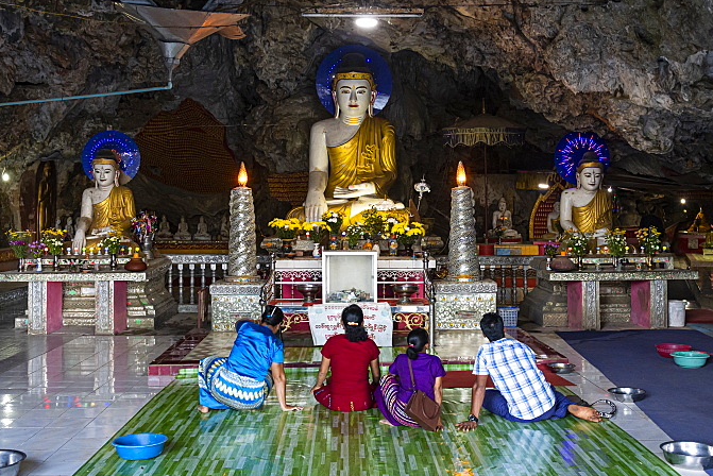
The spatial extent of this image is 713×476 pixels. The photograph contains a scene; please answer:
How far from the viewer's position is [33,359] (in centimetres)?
921

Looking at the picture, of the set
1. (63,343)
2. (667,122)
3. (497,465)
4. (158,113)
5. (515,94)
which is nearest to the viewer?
(497,465)

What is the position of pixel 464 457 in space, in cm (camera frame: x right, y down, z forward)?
(74, 149, 569)

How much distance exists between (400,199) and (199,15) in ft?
24.5

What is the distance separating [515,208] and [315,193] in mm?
7959

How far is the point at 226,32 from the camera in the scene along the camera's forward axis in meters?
10.9

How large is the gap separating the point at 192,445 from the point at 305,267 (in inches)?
194

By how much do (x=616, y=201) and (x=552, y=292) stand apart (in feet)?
33.4

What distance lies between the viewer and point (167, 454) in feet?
19.0

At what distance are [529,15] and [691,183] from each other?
28.9ft

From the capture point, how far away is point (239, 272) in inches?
427

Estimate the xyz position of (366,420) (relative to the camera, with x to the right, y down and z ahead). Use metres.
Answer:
(0.08, 1.44, 6.61)

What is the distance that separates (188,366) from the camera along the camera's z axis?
831 centimetres

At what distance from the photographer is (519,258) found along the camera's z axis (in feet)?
45.7

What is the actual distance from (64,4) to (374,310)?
5923 millimetres

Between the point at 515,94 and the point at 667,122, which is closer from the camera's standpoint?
the point at 667,122

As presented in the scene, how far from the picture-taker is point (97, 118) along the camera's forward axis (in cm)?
1642

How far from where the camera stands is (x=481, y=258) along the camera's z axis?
14.0 meters

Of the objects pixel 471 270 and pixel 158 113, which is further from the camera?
pixel 158 113

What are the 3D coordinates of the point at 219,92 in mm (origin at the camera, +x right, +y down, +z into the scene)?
(-2847, -3016, 17033)

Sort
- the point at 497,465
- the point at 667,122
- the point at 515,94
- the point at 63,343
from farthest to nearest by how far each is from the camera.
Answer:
the point at 515,94 > the point at 667,122 > the point at 63,343 > the point at 497,465

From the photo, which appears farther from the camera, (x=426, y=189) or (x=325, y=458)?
(x=426, y=189)

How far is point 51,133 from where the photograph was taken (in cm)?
1549
